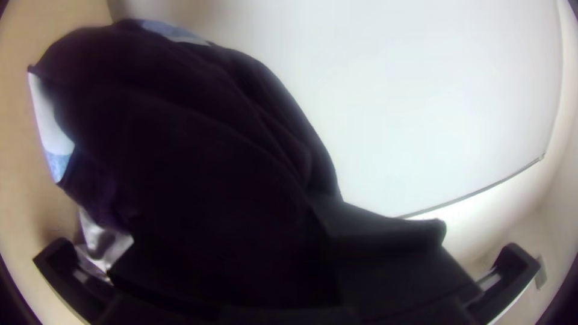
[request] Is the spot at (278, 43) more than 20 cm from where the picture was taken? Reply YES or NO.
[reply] YES
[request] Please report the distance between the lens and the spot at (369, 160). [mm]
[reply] Roughly 439 mm
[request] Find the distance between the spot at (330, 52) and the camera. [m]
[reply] Roughly 0.326 m
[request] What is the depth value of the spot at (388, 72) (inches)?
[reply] Roughly 13.0 in
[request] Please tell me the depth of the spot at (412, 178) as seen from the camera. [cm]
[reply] Roughly 45.7 cm
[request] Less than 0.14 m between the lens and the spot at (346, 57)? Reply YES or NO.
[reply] NO
